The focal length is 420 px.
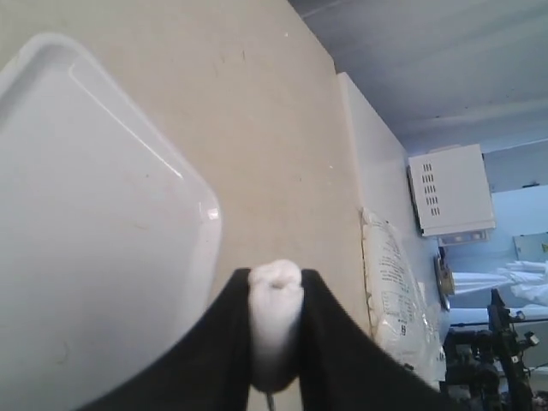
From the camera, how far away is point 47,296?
213 millimetres

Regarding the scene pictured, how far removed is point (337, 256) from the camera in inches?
25.86

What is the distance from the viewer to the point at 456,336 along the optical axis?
178.5 centimetres

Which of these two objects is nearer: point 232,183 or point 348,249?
point 232,183

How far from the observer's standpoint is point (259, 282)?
101 mm

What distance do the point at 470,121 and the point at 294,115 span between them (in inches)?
46.98

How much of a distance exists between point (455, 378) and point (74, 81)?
1467 millimetres

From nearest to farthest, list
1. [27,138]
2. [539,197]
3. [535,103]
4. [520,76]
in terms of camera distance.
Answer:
[27,138]
[520,76]
[535,103]
[539,197]

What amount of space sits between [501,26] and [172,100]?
901 millimetres

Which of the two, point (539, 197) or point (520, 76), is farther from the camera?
point (539, 197)

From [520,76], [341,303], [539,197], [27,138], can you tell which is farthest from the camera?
[539,197]

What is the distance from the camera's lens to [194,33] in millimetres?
401

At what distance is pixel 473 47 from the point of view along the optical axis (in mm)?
1033

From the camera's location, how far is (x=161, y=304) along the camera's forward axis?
0.28m

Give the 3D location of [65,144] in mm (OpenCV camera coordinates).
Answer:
(-118, -24, 242)

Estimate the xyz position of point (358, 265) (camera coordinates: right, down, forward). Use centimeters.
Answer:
(15.2, 14.1, 75.2)

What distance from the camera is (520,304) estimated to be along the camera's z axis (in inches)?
129.68

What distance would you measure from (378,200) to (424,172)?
25.55 inches

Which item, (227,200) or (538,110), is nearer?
(227,200)

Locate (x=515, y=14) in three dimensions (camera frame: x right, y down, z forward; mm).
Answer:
(519, -369, 913)

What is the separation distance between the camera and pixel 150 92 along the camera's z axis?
12.68 inches

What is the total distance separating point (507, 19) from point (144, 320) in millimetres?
998

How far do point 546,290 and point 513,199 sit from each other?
174.9 cm
